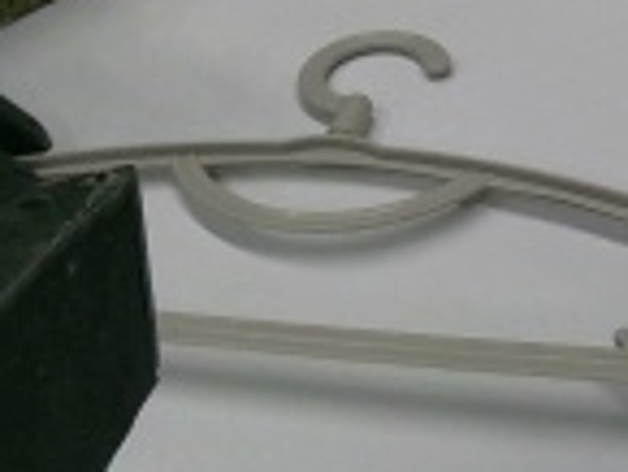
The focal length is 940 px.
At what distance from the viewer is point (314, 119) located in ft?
1.272

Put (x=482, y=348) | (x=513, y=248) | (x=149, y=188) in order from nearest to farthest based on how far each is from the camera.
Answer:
(x=482, y=348) < (x=513, y=248) < (x=149, y=188)

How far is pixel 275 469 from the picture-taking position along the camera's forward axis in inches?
10.75

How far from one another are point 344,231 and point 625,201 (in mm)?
99

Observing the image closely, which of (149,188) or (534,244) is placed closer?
(534,244)

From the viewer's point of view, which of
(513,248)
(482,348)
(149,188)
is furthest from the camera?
(149,188)

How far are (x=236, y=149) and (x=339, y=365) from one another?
11.3 centimetres

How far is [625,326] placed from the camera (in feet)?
0.924

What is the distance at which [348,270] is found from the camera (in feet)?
1.057

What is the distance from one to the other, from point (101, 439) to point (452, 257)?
0.775 ft

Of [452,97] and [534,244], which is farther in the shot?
[452,97]

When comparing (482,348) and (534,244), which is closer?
(482,348)

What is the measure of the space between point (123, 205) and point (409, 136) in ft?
0.929

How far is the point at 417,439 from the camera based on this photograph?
26.9cm

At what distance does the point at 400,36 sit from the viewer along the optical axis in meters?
0.416

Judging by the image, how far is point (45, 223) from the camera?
86 mm

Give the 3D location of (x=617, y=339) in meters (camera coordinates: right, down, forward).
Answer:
(0.092, 0.032, 0.278)

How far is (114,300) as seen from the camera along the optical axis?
91mm

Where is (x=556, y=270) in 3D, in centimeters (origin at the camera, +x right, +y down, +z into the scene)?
(8.0, 1.2, 30.3)

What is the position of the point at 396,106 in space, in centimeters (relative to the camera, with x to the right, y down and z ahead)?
(3.4, -5.3, 38.4)

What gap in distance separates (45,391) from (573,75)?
1.088ft

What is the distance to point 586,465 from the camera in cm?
25.2

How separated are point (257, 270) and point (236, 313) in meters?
0.019
